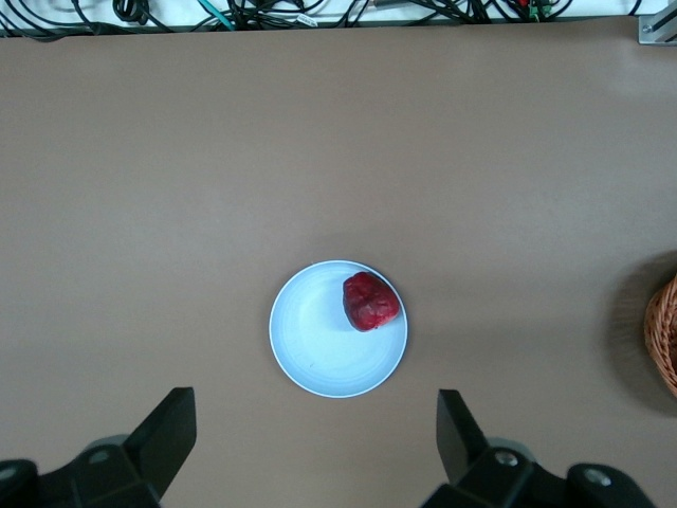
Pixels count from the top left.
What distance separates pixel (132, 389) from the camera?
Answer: 24.6in
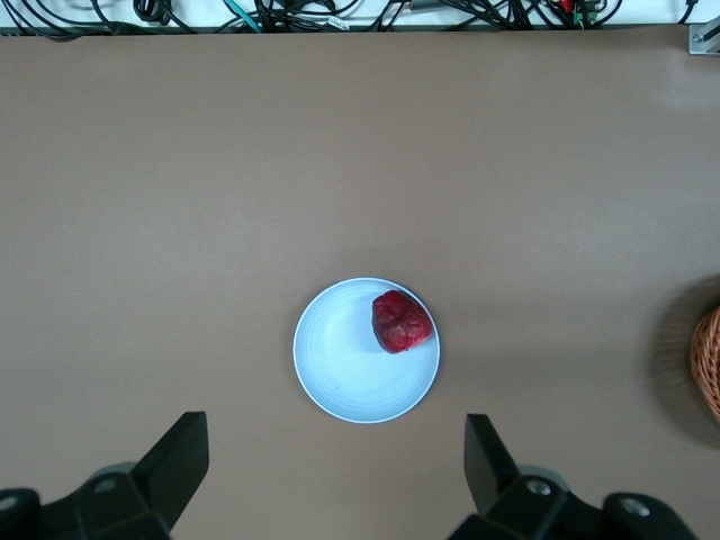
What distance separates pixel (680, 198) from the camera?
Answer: 24.1in
